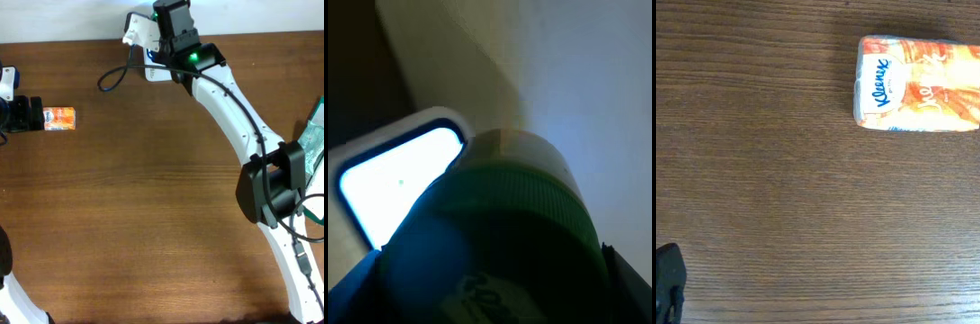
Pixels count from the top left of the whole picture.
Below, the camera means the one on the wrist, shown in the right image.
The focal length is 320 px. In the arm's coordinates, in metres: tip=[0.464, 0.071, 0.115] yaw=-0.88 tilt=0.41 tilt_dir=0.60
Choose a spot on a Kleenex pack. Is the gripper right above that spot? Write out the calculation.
Kleenex pack: at (922, 85)
Going straight down, the gripper lands at: (836, 187)
Gap right in the image ≈ 0.050 m
Gap up in the image ≈ 0.064 m
Image right, in the arm's axes = (cos(yaw), sin(yaw)) = (cos(-0.88), sin(-0.88)) = (0.637, -0.771)
Image up, in the arm's axes = (-sin(yaw), cos(yaw)) = (0.771, 0.637)
Move = gap right * image right + gap up * image up = 0.050 * (0.637, -0.771) + 0.064 * (0.771, 0.637) = (0.081, 0.002) m
Goal = tip + move = (0.464, 0.071) + (0.081, 0.002) = (0.545, 0.073) m
Distance to move = sqrt(0.081^2 + 0.002^2) = 0.081 m
Lined up (within 0.02 m)? 0.081 >= 0.02, so no
